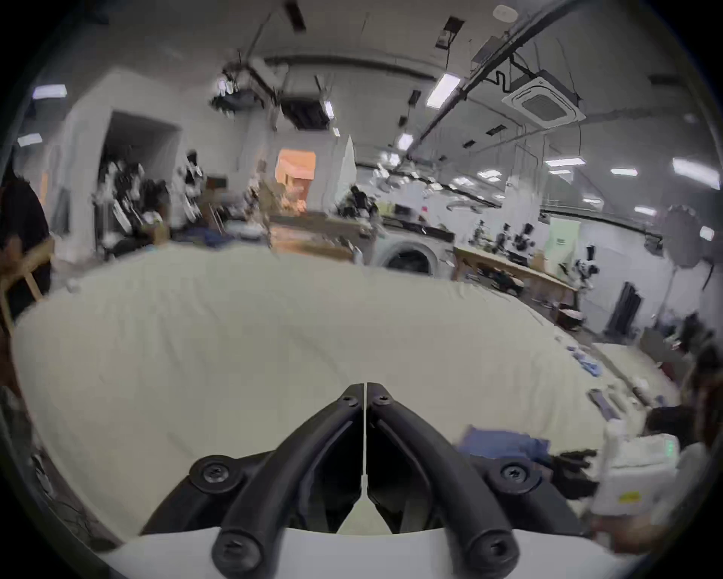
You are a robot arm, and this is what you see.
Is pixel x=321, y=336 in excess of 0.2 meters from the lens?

yes

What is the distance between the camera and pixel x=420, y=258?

It's about 1.52 meters away.

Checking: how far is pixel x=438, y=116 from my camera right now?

3.77 meters.

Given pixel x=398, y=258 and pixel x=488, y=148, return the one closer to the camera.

Going with pixel x=398, y=258.

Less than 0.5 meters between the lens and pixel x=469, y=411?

yes

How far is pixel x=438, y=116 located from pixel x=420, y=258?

It's about 4.68 meters.

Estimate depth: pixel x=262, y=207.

Estimated at 1.38 meters.

